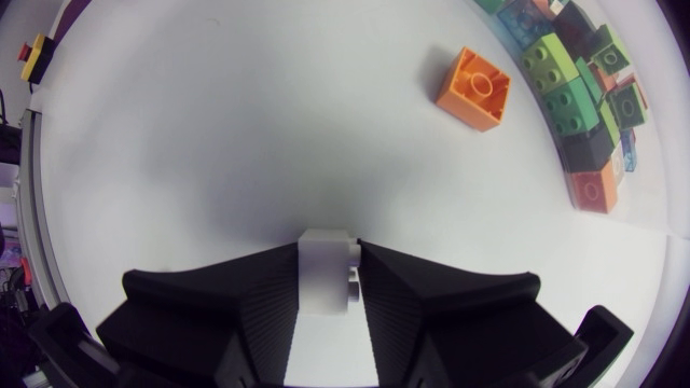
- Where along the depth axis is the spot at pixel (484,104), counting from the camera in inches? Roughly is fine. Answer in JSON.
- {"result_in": 4}
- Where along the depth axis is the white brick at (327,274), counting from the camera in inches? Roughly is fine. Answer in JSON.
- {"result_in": 4}
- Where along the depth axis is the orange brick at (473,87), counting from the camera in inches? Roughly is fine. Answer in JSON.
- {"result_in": 4}
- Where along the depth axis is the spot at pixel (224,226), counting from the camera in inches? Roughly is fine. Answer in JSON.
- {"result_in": 5}
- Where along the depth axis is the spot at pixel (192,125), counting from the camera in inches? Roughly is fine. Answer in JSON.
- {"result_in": 5}
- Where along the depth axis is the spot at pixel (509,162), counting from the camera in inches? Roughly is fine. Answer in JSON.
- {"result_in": 5}
